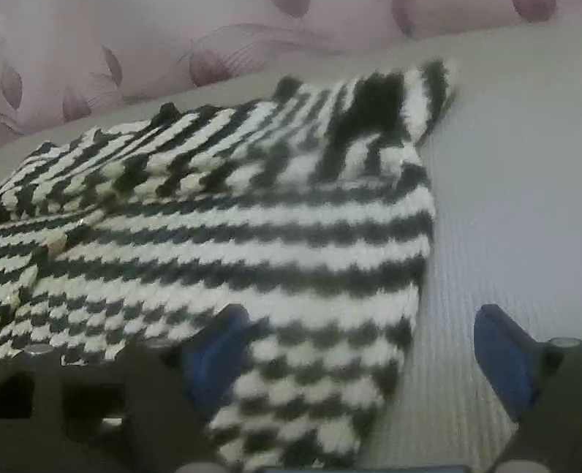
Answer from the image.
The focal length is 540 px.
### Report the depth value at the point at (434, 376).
approximately 18.2 cm

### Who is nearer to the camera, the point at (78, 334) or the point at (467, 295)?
the point at (467, 295)

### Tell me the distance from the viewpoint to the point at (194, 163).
approximately 37.8 cm

